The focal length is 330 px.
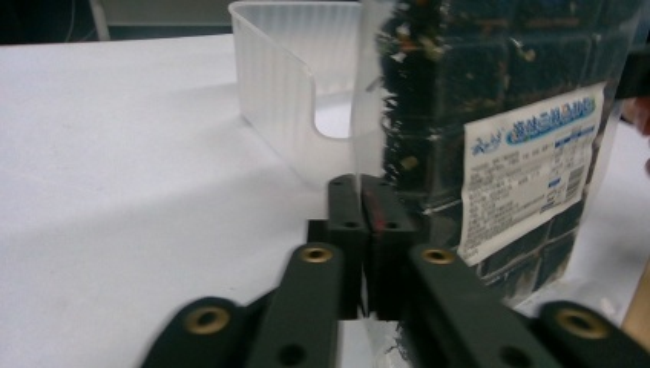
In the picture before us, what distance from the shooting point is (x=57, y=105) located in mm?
267

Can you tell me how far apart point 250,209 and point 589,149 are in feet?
0.634

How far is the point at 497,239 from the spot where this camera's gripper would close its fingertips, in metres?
0.073

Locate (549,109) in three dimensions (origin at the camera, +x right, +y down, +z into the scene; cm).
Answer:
(8.8, -2.9, 12.8)

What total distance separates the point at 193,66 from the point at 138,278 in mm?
262

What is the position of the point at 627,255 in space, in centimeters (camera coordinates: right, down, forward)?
(24.6, 5.8, 26.7)

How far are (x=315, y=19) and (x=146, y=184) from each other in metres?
0.209

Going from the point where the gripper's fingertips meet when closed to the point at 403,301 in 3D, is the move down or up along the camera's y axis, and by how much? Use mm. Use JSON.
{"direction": "down", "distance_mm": 21}

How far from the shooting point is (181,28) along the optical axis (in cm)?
151.6

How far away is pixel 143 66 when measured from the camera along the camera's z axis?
34.0 cm

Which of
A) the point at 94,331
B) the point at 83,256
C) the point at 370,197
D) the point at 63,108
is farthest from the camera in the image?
the point at 63,108

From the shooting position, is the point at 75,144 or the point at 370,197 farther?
the point at 75,144

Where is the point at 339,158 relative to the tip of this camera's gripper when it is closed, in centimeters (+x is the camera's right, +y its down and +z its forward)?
(0.0, -2.4, 12.0)

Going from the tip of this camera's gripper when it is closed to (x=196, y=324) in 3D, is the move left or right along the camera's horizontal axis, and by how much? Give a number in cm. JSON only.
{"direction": "left", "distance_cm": 3.2}

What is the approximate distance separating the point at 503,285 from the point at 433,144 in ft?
0.322

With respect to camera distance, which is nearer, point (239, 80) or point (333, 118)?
point (239, 80)

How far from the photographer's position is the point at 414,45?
4.16 inches

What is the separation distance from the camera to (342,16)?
0.325 metres

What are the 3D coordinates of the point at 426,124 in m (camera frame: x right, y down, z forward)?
(0.036, -0.020, 0.115)

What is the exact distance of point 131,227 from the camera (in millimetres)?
195

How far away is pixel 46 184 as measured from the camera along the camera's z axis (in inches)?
8.12

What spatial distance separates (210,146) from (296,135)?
80mm

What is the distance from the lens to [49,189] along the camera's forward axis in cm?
20.4

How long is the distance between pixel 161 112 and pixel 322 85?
0.163 m

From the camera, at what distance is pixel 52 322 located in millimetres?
150

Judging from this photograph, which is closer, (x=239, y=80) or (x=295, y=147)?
(x=295, y=147)

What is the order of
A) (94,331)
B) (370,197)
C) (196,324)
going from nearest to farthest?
1. (196,324)
2. (370,197)
3. (94,331)
